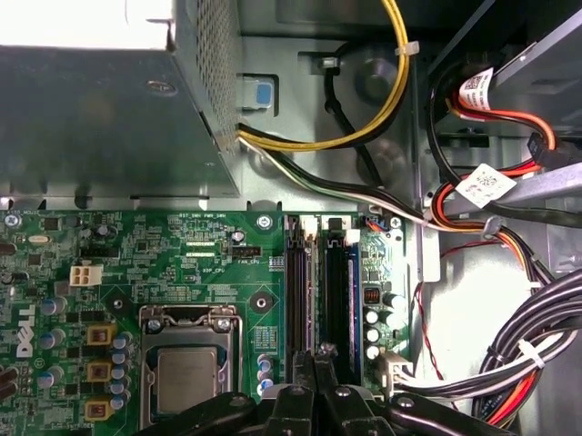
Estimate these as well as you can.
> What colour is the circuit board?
Green
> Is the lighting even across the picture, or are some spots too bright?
It's uneven, with the top left edge of the metal box and some of the bare metal looking washed out.
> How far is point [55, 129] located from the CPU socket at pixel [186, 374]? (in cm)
14 cm
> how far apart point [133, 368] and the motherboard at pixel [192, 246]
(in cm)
7 cm
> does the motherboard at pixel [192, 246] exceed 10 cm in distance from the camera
yep
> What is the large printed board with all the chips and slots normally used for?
Connecting a computer's components
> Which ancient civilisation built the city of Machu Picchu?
Machu Picchu was built by the Inca in the 15th century.
